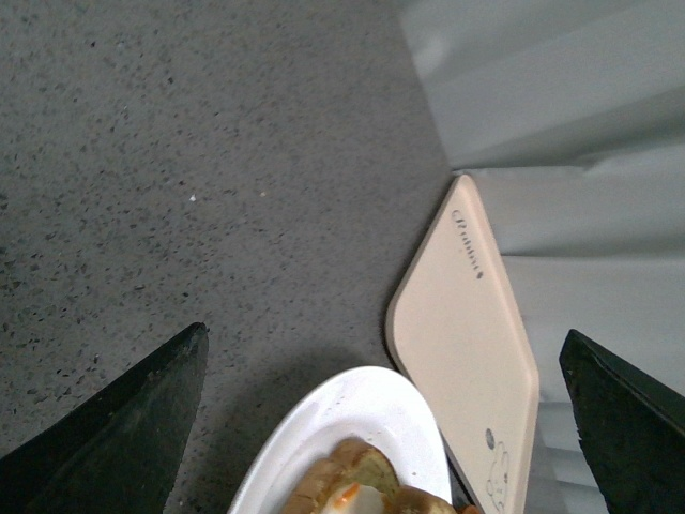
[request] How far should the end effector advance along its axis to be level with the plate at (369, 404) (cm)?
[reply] 10.9
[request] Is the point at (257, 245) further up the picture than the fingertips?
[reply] yes
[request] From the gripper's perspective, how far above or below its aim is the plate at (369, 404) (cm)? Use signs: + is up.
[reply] -14.3
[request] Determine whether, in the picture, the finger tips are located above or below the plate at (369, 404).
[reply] above
